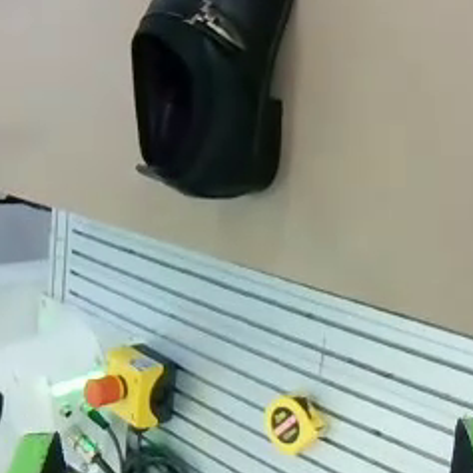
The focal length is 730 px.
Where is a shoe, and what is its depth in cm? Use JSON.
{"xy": [204, 44], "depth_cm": 48.9}
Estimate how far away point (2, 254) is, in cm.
290.6
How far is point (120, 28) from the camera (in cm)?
67.8
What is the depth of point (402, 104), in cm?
46.9
